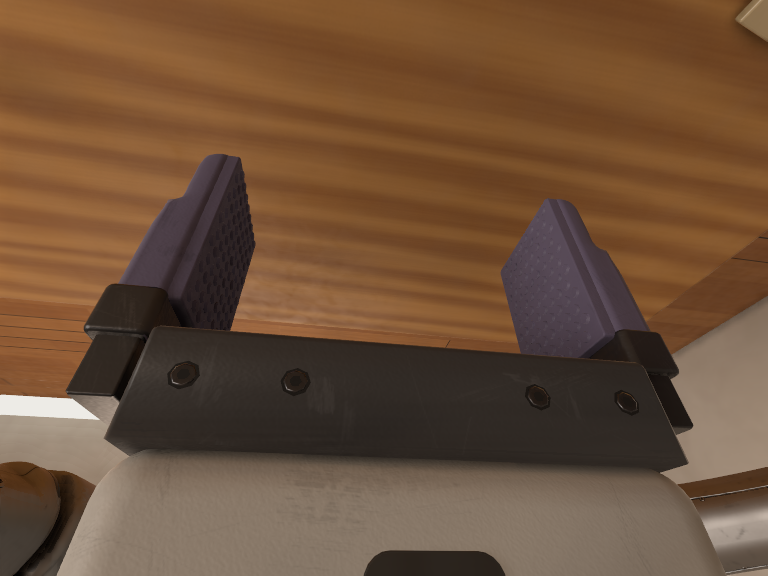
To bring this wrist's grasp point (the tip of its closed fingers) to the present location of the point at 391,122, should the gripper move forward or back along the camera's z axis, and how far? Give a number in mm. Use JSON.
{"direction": "forward", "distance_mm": 212}

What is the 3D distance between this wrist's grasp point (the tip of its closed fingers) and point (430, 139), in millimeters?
258

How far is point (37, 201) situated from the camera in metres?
0.413

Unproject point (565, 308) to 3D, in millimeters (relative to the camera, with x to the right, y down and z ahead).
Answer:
(51, 6, 105)

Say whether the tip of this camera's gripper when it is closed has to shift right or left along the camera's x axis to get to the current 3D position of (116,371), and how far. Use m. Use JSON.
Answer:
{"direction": "left", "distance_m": 0.050}

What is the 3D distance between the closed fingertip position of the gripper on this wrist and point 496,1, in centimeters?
24.5

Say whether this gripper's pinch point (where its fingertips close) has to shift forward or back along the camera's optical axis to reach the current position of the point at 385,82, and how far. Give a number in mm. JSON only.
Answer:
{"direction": "forward", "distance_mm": 184}

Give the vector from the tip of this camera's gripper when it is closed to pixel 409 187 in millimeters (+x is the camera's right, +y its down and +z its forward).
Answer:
(25, -85, 269)

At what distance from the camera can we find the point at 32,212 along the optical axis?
1.395 ft

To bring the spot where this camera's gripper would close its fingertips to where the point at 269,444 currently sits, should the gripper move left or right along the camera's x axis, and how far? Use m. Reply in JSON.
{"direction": "left", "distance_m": 0.020}

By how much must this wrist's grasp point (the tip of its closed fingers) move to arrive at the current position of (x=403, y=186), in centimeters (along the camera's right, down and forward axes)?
(1.8, -8.6, 26.8)

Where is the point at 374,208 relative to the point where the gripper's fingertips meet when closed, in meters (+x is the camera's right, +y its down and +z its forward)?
(-0.013, -0.067, 0.291)

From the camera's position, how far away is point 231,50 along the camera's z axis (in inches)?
11.61

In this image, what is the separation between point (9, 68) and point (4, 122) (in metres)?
0.061

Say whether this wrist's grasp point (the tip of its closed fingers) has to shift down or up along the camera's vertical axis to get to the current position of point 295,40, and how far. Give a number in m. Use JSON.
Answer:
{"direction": "up", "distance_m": 0.170}

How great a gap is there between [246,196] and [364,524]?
98 mm

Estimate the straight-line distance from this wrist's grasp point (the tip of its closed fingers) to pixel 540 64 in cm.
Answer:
26.7

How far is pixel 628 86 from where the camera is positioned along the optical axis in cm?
31.6

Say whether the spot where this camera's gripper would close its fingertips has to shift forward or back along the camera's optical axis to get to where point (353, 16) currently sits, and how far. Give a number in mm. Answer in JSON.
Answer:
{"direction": "forward", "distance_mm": 148}

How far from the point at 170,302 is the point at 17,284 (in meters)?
0.656
